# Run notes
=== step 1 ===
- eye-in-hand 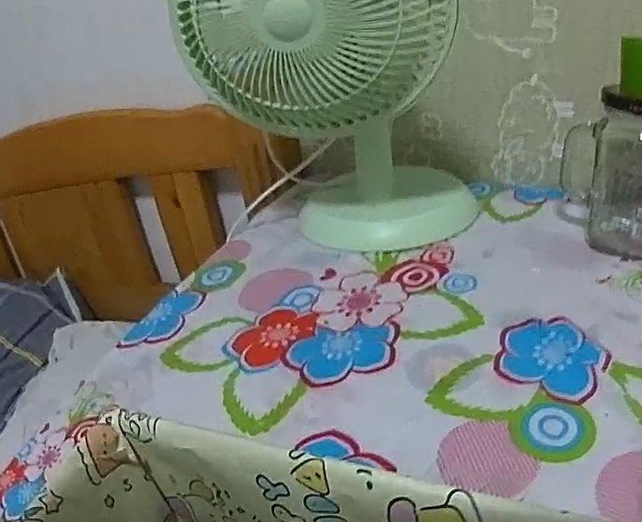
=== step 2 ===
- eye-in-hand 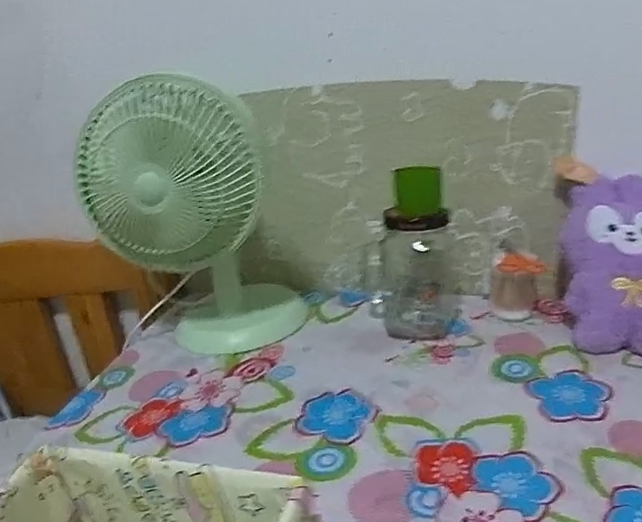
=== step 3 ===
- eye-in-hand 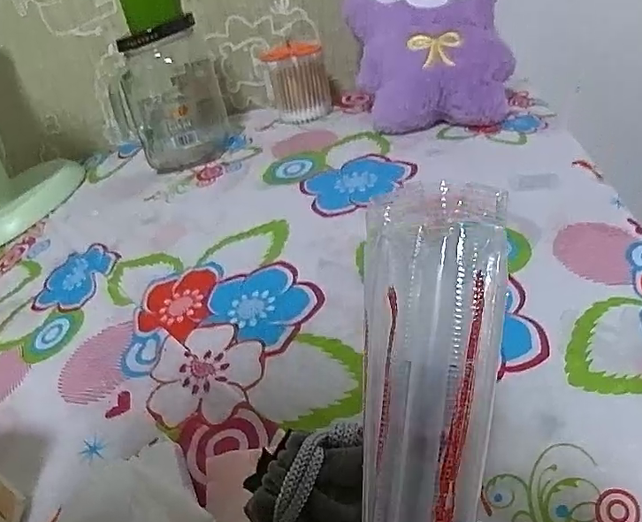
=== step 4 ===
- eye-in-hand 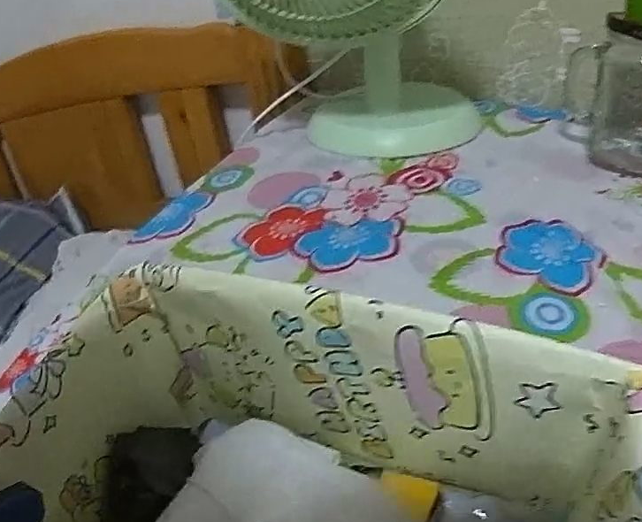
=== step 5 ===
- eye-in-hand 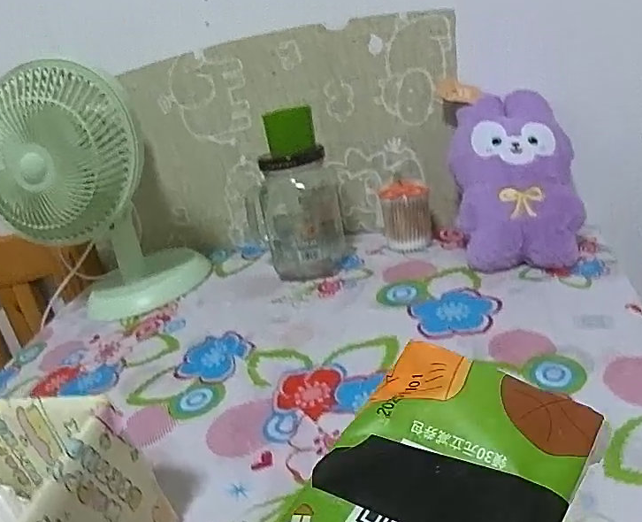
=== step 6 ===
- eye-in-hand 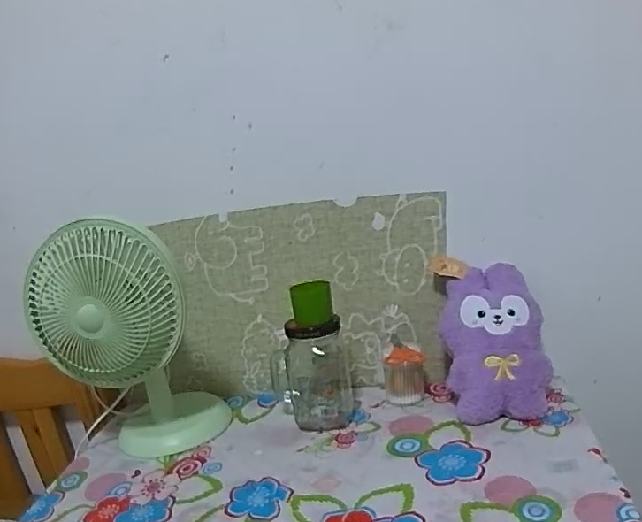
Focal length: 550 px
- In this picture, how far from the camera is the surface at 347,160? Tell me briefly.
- Roughly 0.762 m from the viewpoint.
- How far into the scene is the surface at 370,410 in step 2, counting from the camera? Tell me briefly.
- 0.473 m.
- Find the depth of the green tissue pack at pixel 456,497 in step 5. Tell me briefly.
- 0.097 m or so.
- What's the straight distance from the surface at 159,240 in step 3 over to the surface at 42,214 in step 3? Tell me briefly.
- roughly 0.215 m
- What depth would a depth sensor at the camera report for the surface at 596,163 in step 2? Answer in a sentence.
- I'd estimate 0.607 m.
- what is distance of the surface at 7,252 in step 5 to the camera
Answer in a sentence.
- Its depth is about 0.811 m.
